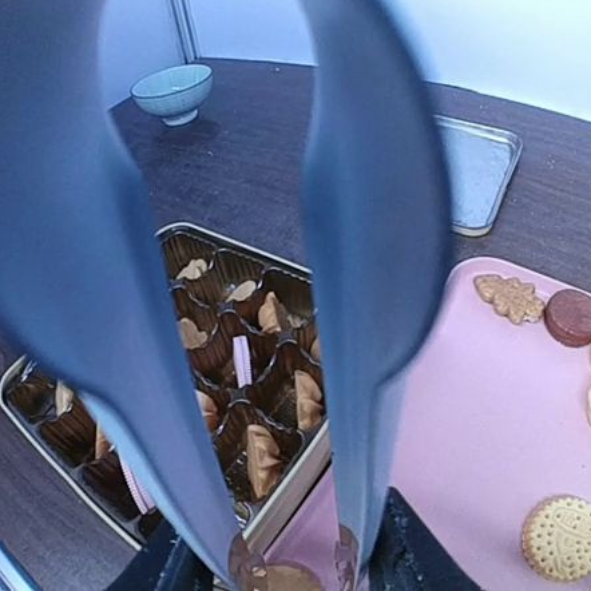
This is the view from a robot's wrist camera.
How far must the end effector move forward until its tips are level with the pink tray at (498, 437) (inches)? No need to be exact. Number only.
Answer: 4
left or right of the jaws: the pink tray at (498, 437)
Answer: right
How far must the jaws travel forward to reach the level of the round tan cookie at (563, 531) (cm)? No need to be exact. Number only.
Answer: 4
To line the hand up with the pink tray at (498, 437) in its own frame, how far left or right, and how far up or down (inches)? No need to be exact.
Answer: right: 5, then down: 4
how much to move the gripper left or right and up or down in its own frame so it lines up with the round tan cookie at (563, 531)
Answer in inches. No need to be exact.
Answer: right: 6, then down: 4
